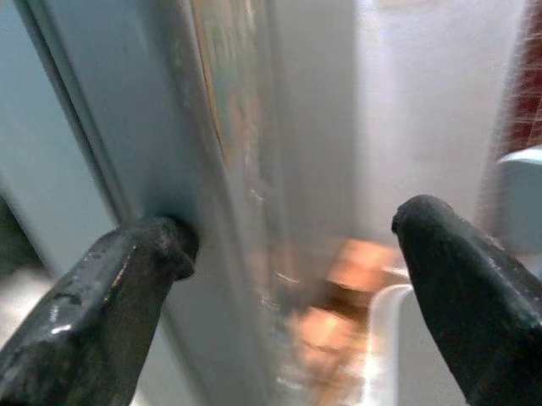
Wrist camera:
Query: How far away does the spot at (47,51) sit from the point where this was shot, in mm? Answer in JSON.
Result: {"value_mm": 84}
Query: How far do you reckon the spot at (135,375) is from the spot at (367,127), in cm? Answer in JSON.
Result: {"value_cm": 88.2}
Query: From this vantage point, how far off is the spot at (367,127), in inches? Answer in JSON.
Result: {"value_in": 34.5}
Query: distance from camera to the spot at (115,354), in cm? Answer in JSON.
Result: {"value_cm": 6.2}
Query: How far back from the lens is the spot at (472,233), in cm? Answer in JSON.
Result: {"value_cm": 7.5}
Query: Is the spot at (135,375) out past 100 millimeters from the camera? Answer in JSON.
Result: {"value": false}
